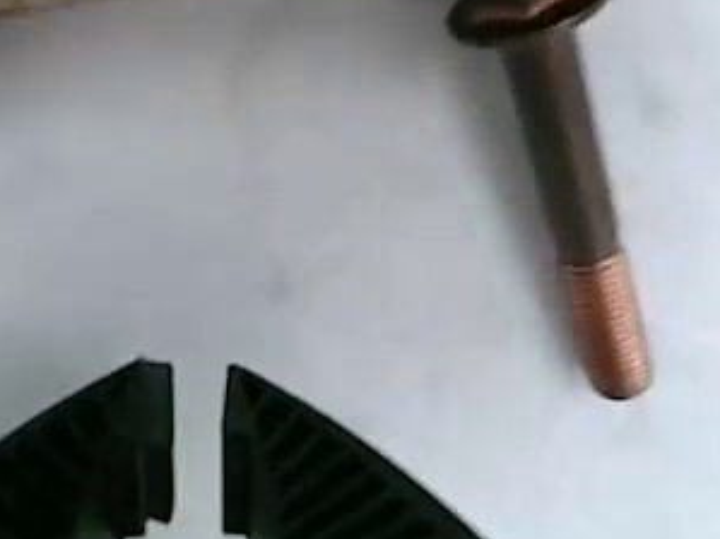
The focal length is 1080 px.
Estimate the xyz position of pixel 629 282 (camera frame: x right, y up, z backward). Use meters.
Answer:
(0.040, -0.002, -0.170)

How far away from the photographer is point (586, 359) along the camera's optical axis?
0.586 ft

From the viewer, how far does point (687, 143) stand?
168 mm

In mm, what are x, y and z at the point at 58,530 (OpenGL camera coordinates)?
(-28, -24, -100)

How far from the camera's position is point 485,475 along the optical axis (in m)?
0.191

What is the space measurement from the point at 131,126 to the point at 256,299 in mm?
34

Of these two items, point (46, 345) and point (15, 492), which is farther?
point (46, 345)

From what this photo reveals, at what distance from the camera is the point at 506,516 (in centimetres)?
19.5

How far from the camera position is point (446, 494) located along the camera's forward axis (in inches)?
7.57

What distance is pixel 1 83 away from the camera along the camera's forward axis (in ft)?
0.499

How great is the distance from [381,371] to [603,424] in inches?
1.53

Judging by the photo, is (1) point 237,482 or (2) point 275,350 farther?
(2) point 275,350

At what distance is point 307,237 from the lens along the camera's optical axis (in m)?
0.168

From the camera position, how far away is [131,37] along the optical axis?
0.496 feet

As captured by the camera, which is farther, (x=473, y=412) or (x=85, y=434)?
(x=473, y=412)

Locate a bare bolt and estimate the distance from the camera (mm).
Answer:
[567, 184], 158 mm

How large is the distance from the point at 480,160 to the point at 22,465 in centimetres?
8.6
